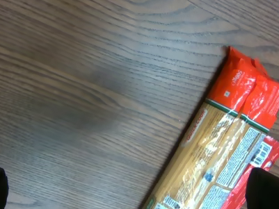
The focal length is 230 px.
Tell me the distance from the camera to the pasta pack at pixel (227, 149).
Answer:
25.2 centimeters.
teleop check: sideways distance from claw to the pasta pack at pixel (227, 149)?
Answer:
Right 11.7 centimeters.
